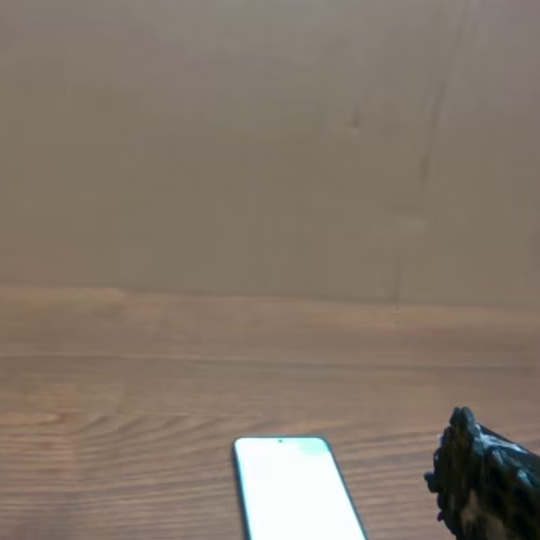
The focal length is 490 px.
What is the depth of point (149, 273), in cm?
64.1
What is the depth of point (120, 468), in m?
0.355
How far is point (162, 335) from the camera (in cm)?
54.2
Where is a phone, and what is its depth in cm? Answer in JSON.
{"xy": [296, 500], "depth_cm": 33.0}
